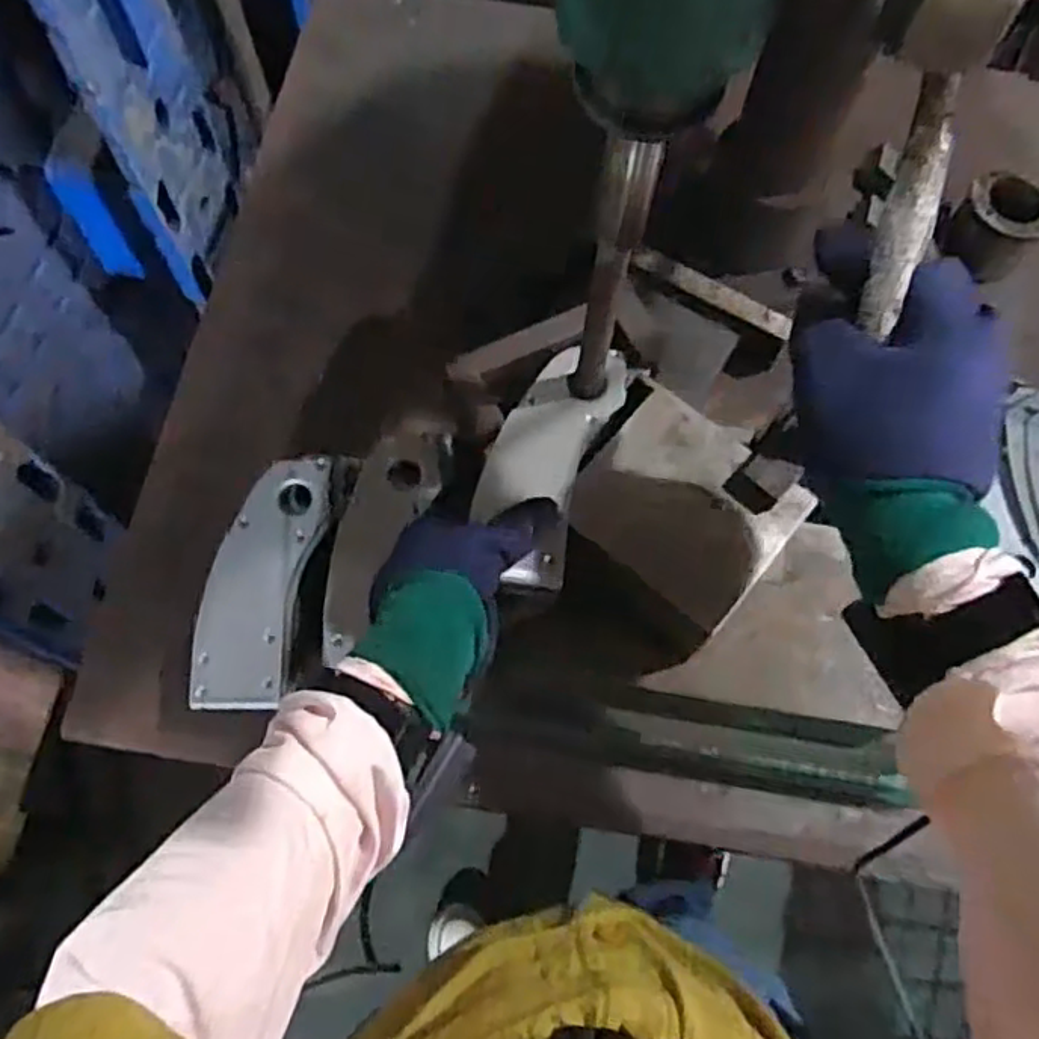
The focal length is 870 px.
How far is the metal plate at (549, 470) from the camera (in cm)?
54.8
